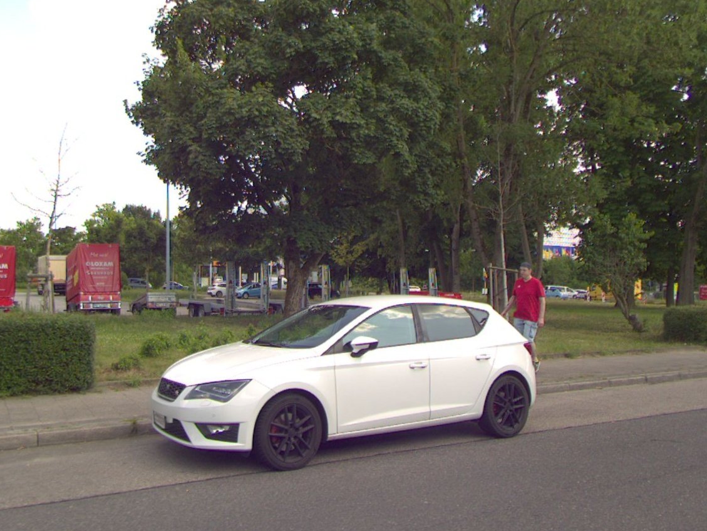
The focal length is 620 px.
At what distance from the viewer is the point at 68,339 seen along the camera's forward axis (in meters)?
7.77

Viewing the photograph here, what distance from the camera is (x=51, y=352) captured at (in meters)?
7.65

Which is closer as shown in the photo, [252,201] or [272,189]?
[272,189]

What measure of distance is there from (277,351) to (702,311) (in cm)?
1505

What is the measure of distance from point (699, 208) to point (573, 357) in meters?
23.2

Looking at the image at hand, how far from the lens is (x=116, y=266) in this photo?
65.6 feet

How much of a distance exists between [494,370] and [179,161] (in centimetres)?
1421

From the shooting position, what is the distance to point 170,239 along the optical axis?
42.4m

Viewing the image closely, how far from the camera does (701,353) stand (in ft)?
48.0

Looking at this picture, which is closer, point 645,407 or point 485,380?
point 485,380

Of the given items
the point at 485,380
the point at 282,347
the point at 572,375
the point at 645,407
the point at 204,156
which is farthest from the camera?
the point at 204,156

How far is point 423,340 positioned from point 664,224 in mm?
35821

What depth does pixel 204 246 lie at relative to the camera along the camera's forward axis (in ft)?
115

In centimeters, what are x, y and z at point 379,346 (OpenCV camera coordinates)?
(22, 74, 587)

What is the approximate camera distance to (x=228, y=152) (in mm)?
15953

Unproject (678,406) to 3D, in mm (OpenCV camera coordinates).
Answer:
(4024, 1714, 8482)

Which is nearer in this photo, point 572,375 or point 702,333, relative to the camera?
point 572,375

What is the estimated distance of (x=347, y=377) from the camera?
218 inches

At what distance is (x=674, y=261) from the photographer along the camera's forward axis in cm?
3713

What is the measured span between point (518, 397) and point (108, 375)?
5460 mm

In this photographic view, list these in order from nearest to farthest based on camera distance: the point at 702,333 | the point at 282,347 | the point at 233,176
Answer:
1. the point at 282,347
2. the point at 702,333
3. the point at 233,176

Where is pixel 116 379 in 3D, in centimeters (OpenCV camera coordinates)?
(-337, 156, 835)

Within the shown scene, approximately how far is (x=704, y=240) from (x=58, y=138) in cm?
3384
